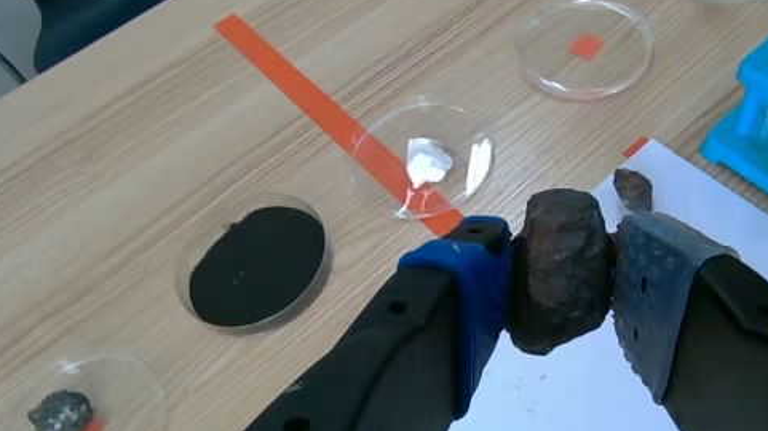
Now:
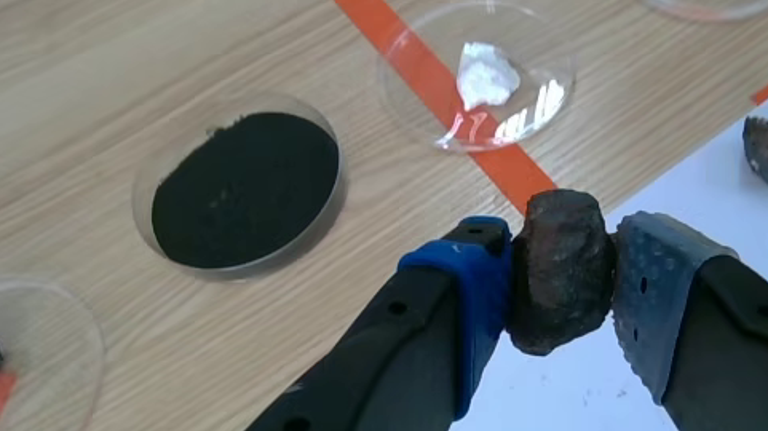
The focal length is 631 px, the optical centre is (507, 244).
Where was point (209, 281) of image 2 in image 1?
[238, 337]
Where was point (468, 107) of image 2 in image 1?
[416, 186]
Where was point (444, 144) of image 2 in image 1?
[400, 215]
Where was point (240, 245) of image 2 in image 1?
[258, 307]
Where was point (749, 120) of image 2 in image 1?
[617, 171]
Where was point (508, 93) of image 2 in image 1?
[444, 172]
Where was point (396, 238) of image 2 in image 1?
[373, 288]
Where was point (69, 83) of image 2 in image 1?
[112, 203]
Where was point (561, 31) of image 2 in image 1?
[480, 120]
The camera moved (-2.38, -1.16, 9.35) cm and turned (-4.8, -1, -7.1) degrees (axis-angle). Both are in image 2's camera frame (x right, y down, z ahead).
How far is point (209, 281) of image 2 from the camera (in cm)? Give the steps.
In image 1: (238, 337)
Lens distortion: small
Corrected for the turn = (238, 337) rotated by (4.8, 1, 7.1) degrees = (247, 250)
Disparity in x = 247 - 209 = 38 px
Pixels from centre = 247 - 507 = -260 px
Depth = (focal length * move right - pixels from centre * move ahead) / disparity = (631 * (-2.38) - (-260) * 9.35) / 38 = (-1501.78 - (-2431)) / 38 = 929.22 / 38 = 24.5 cm
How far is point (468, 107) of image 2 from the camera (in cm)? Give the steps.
In image 1: (416, 186)
Lens distortion: small
Corrected for the turn = (416, 186) rotated by (4.8, 1, 7.1) degrees = (437, 122)
Disparity in x = 437 - 468 = -31 px
Pixels from centre = 437 - 507 = -70 px
Depth = (focal length * move right - pixels from centre * move ahead) / disparity = (631 * (-2.38) - (-70) * 9.35) / (-31) = (-1501.78 - (-654.5)) / (-31) = -847.28 / (-31) = 27.3 cm
